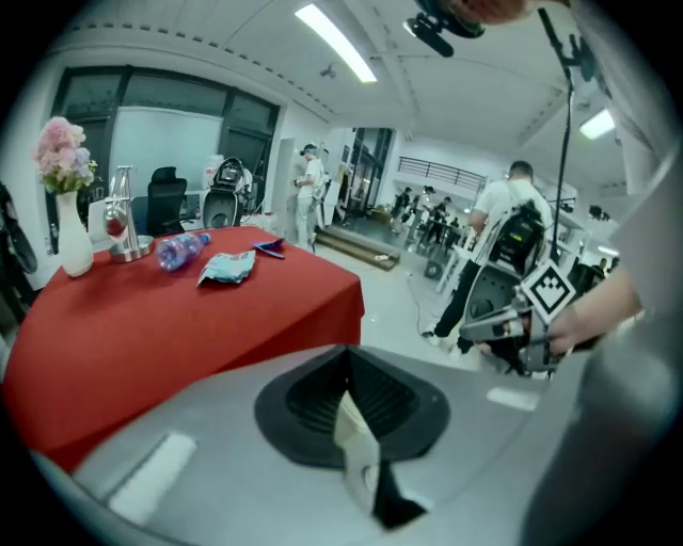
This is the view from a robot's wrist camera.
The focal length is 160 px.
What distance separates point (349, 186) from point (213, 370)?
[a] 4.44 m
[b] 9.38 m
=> [a]
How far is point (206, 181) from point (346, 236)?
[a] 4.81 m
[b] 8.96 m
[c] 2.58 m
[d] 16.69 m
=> [c]
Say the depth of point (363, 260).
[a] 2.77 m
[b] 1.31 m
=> [a]
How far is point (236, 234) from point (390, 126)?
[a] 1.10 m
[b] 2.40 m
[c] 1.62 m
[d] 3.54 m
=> [d]
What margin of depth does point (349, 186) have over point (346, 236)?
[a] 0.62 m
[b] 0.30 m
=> [a]
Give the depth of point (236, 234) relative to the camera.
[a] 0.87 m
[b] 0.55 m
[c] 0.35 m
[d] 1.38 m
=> [b]
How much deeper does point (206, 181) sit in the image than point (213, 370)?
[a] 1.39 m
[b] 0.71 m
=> [a]
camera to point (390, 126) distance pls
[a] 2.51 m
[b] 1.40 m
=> [a]
